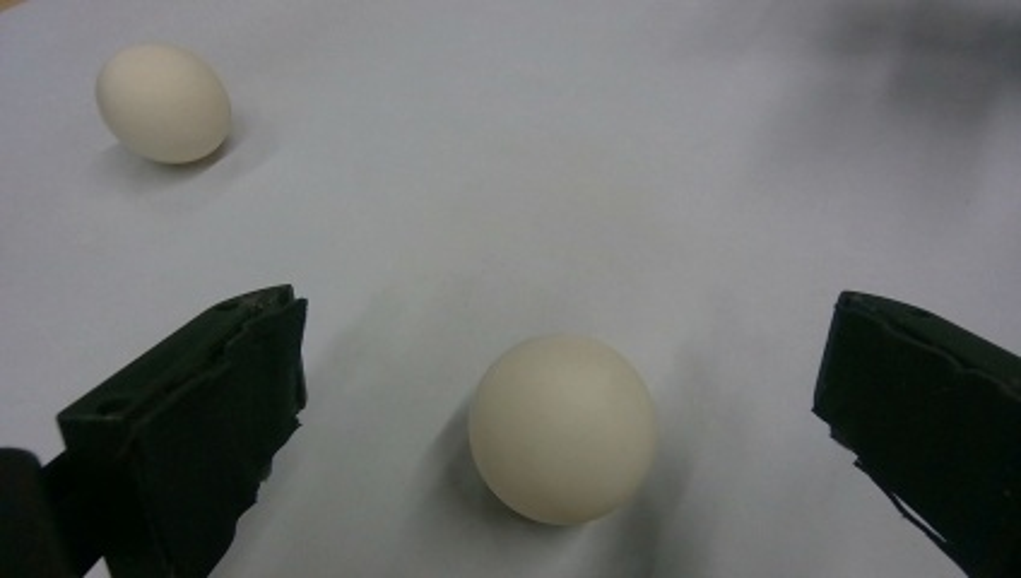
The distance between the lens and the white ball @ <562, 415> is 9.6 cm.
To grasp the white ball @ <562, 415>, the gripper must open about 3.7 cm.
